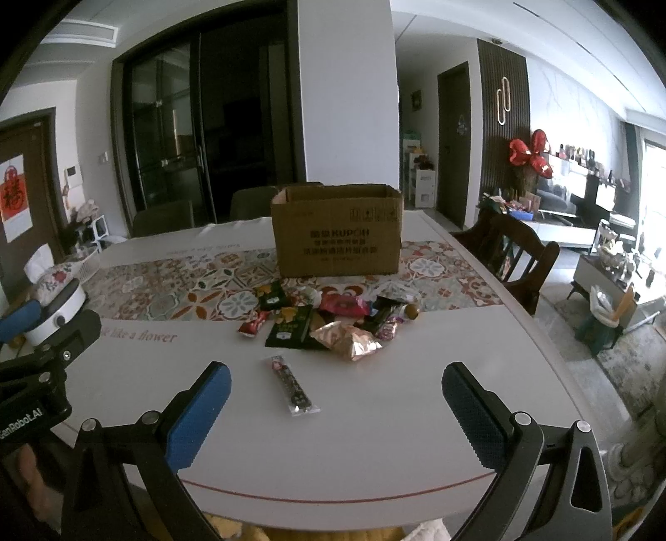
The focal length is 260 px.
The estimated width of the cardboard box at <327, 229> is 22.7 cm.
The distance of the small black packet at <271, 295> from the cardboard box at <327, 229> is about 14.9 cm.
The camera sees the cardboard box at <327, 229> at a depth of 44.2 cm.
